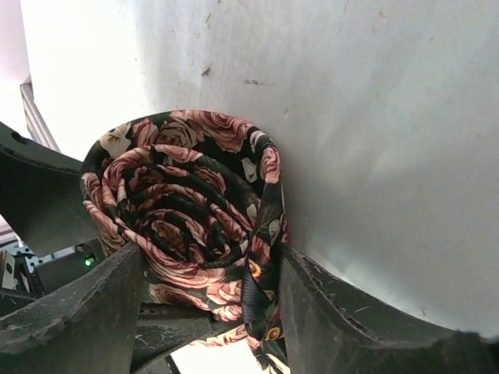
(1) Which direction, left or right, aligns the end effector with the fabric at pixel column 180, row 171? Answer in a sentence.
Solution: Compared with the jaws, the fabric at pixel column 180, row 171 is off to the left.
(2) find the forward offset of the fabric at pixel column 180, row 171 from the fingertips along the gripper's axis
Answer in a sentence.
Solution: In the pointing direction, the distance still to close between the jaws and the fabric at pixel column 180, row 171 is 0.036 meters.
